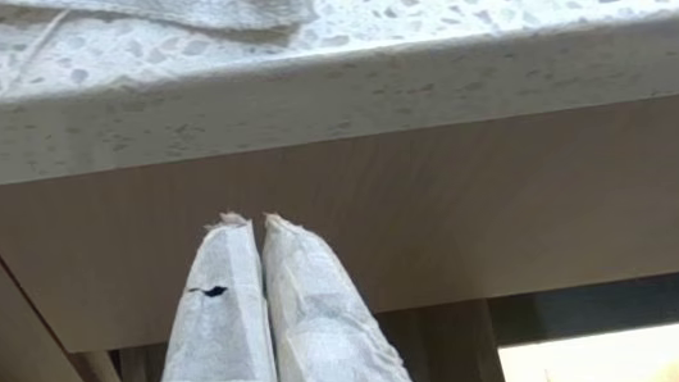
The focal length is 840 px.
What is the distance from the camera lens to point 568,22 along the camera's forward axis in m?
0.175

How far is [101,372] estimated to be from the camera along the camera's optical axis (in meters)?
0.539

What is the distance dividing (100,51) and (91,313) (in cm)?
24.2

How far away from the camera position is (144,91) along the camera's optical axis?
0.505 ft

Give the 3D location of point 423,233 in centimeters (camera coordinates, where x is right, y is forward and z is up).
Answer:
(3.3, 35.7, -1.9)

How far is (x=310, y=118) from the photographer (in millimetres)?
173

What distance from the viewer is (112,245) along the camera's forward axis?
0.294m

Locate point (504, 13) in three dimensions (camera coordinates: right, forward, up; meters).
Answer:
(0.031, 0.173, 0.034)

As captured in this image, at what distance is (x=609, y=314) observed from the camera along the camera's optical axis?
2.588 ft

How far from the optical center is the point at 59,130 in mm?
156

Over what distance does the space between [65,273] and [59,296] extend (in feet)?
0.096

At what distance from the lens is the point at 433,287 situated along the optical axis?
44.8 centimetres

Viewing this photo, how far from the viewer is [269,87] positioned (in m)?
0.162

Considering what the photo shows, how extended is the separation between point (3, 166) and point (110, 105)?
0.093 feet

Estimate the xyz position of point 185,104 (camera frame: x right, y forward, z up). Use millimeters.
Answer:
(-31, 159, 17)
